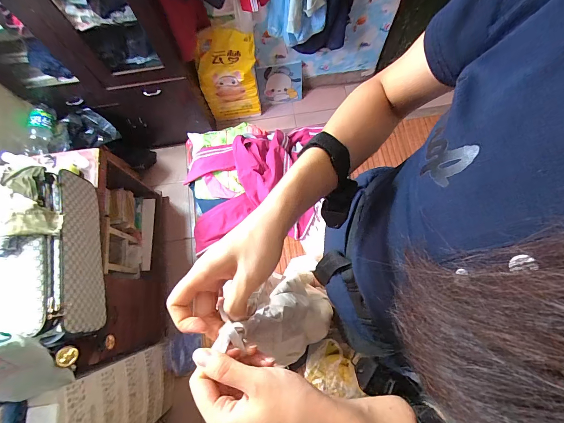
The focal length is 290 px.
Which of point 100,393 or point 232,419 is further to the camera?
point 100,393

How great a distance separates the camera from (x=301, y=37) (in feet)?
4.749

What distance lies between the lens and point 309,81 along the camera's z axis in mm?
1860

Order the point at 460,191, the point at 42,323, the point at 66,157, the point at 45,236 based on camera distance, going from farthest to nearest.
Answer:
1. the point at 66,157
2. the point at 45,236
3. the point at 42,323
4. the point at 460,191

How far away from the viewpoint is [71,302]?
0.875 m

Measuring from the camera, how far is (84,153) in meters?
1.231

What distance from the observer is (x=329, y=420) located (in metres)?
0.225

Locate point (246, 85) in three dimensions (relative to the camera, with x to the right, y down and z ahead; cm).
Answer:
(-21.0, -74.5, 169.5)

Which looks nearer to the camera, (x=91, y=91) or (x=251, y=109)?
(x=91, y=91)

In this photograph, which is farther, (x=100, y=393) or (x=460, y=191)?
(x=100, y=393)

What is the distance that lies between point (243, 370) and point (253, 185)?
3.487ft

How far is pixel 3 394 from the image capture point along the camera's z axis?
0.775 metres

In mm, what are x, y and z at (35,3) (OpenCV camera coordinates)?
(-875, -738, 1020)

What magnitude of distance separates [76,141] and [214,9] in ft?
3.060

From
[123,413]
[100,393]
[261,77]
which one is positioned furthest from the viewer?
[261,77]

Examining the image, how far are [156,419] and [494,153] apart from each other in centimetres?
175.3

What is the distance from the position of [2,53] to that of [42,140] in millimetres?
374

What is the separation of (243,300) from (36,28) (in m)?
1.489

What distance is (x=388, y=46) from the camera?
5.003 feet

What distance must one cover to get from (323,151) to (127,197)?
160.2 cm

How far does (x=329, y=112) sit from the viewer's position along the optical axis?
1.907m

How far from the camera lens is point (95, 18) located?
1.114 m

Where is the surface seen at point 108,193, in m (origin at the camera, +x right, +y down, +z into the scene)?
(-0.937, -0.097, 1.551)
